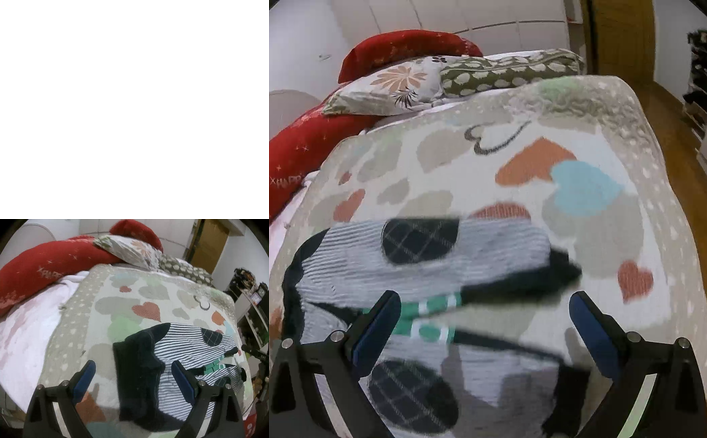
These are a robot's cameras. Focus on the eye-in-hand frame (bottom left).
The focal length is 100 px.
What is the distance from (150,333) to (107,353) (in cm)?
10.3

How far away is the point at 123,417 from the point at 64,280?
1.878 ft

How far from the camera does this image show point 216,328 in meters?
0.326

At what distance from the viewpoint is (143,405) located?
15.7 cm

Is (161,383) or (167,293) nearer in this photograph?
(161,383)

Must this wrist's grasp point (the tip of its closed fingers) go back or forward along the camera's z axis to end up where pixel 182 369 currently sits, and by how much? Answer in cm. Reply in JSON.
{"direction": "back", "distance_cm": 4.2}

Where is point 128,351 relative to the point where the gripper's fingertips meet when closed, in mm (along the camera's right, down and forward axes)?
(-9, 4, 70)

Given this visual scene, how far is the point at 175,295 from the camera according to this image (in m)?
0.397

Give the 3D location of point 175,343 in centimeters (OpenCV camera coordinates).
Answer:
(9.7, 2.7, 22.5)

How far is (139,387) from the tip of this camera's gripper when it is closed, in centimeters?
8.0

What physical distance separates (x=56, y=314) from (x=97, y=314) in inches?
5.76

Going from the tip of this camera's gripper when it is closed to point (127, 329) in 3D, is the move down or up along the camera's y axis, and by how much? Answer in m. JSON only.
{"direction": "up", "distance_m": 0.042}

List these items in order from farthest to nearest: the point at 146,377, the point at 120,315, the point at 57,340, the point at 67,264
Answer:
the point at 67,264
the point at 120,315
the point at 57,340
the point at 146,377

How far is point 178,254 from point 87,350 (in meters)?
2.222

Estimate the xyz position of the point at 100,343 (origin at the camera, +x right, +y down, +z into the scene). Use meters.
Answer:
(-0.077, 0.026, 0.234)

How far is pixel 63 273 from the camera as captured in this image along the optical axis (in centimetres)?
35.6

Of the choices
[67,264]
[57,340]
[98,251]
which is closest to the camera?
[57,340]

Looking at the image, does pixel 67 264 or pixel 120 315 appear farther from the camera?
pixel 67 264

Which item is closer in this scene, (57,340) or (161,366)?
(161,366)

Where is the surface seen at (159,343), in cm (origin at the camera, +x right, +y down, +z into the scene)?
(5.5, 2.4, 21.2)

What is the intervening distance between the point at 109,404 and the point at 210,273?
3464 millimetres

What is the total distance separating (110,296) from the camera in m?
0.333

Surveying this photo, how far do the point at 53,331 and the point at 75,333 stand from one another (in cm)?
6.7

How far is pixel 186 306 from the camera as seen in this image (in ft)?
1.220

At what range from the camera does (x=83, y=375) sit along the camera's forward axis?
78 millimetres

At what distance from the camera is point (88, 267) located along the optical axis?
0.432 m

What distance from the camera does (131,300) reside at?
0.338 meters
